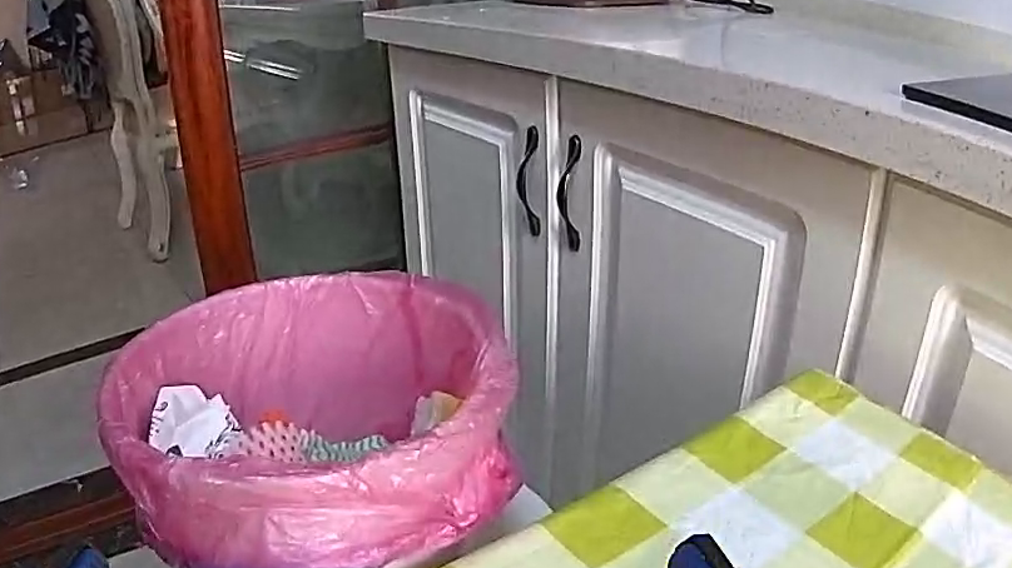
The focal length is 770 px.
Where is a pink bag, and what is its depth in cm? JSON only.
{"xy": [332, 353], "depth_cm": 57.1}
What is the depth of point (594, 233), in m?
0.786
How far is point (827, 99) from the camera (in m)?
0.456
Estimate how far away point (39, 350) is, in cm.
194.9
